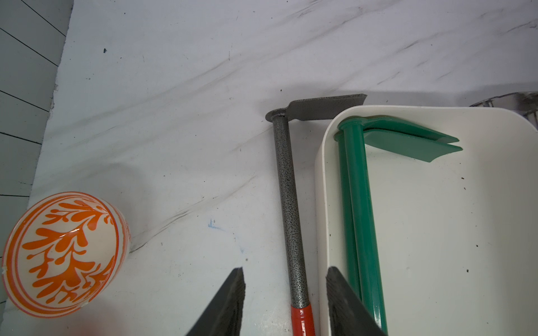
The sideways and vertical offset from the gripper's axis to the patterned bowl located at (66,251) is 247 millimeters left and 93 millimeters down.
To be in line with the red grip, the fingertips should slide 30 millimeters right.
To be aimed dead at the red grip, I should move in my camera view down.
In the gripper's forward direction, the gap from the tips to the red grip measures 62 millimeters.
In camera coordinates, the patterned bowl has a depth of 222 millimeters.
